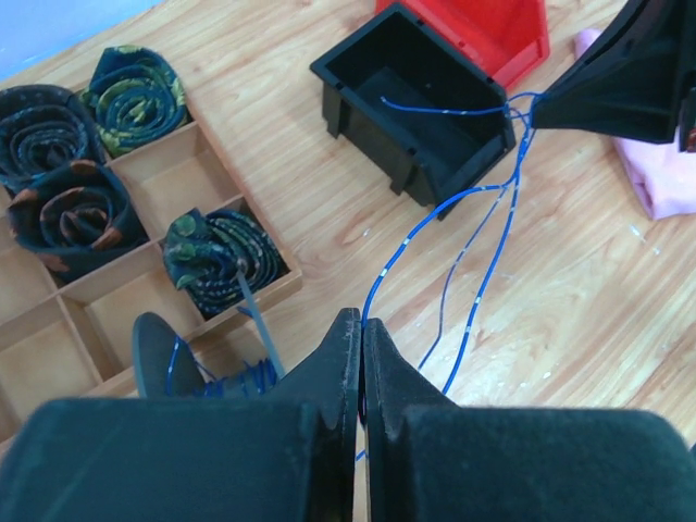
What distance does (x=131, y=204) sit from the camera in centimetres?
39.0

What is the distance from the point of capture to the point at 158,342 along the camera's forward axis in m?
0.262

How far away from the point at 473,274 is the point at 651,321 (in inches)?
7.42

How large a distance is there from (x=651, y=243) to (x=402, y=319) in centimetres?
28.6

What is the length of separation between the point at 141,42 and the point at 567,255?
0.502 m

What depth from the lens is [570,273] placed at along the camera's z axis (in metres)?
0.467

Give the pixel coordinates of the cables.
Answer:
(387,266)

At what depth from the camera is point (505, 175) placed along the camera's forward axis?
1.632ft

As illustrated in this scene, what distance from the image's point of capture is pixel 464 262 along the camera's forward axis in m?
0.462

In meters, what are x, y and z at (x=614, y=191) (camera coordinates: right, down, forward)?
(0.293, -0.076, 0.501)

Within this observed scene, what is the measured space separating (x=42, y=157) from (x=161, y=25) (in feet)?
0.660

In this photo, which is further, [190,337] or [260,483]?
[190,337]

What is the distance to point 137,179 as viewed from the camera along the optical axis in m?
0.450

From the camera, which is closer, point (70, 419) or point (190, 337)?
point (70, 419)

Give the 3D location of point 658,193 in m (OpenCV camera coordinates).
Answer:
(0.324, -0.071, 0.474)

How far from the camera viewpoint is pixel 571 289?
1.515ft

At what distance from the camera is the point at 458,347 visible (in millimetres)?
435
